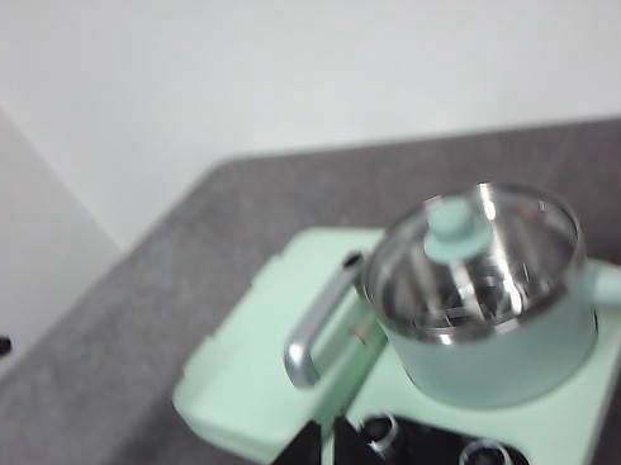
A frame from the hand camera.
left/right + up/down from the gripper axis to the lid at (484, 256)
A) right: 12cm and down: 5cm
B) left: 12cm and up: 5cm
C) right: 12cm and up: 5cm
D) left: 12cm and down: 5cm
A) right: 12cm and down: 5cm
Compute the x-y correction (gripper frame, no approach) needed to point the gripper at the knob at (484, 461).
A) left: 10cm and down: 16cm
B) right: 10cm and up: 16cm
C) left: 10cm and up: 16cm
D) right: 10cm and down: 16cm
D) right: 10cm and down: 16cm
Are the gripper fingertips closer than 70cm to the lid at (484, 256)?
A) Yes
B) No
A) Yes
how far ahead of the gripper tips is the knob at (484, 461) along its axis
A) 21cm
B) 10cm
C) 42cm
A) 21cm
